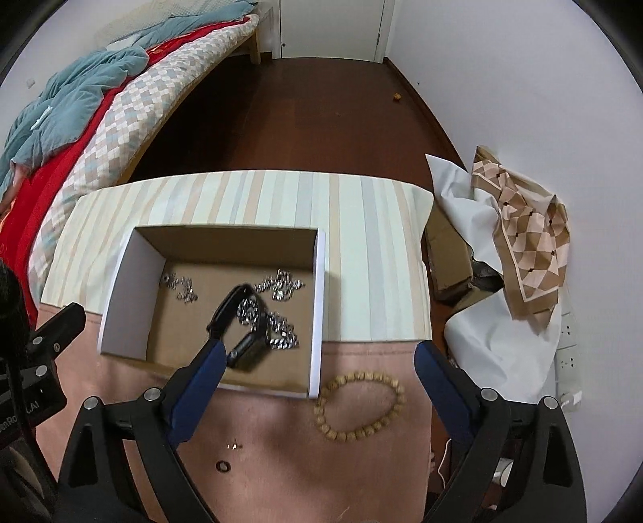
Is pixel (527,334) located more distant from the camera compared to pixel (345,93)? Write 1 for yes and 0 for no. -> 0
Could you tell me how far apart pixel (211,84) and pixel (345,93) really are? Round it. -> 0.95 m.
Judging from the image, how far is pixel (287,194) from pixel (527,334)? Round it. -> 0.65 m.
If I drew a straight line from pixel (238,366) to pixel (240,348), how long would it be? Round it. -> 0.03 m.
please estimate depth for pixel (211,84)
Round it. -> 1.24 m.
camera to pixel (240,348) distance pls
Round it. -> 0.18 m.
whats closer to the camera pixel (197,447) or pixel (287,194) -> Pixel (197,447).
